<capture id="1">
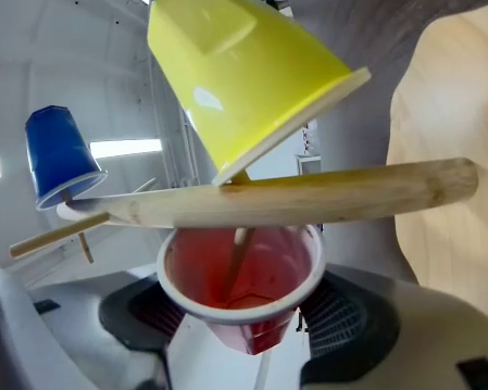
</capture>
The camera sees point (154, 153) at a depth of 3.15 meters.
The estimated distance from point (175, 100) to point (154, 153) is 1.27 meters.
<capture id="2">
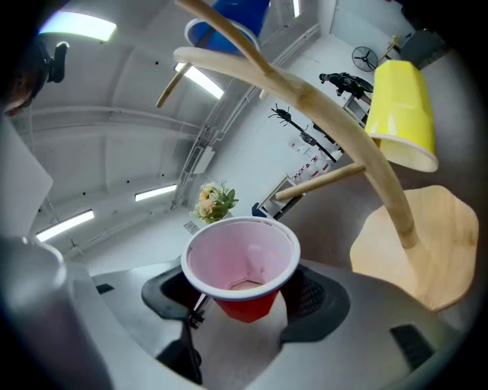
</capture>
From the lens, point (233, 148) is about 3.26 meters away.
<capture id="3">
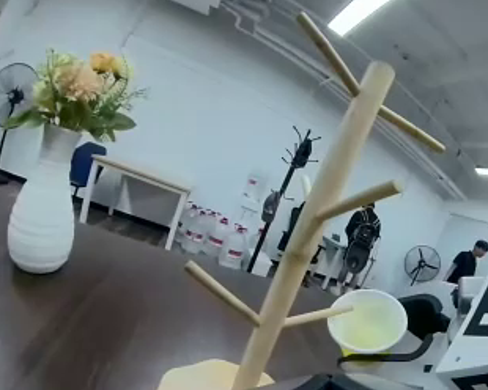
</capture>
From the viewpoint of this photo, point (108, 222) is 2.84 meters away.
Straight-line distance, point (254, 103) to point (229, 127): 0.47 meters.
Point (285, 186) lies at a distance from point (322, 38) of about 2.15 meters.
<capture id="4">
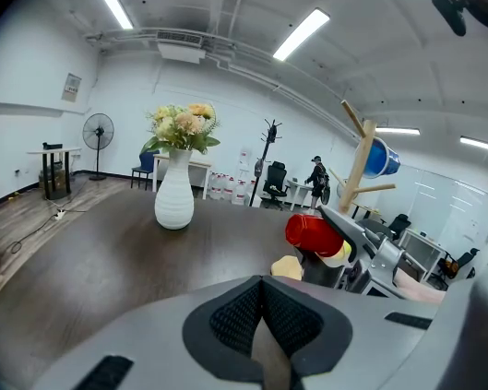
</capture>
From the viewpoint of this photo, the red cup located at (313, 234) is 0.18 meters away.
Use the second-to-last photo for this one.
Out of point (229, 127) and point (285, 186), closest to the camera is point (285, 186).
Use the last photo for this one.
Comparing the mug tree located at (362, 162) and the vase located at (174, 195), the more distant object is the vase.
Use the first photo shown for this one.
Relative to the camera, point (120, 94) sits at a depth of 2.29 meters.
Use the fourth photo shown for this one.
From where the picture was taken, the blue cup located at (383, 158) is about 0.17 meters away.
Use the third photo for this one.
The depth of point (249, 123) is 3.28 meters.
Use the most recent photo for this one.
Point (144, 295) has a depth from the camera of 0.15 meters.
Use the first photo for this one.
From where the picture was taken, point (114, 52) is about 1.95 meters away.
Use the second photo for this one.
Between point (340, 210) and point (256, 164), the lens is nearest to point (340, 210).
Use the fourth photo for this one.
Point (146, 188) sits 2.42 meters from the camera.
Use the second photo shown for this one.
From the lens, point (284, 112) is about 1.67 meters away.
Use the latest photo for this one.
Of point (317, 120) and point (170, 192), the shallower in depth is point (170, 192).
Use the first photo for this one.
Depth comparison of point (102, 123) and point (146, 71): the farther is point (146, 71).
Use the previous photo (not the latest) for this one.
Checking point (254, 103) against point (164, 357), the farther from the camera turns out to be point (254, 103).
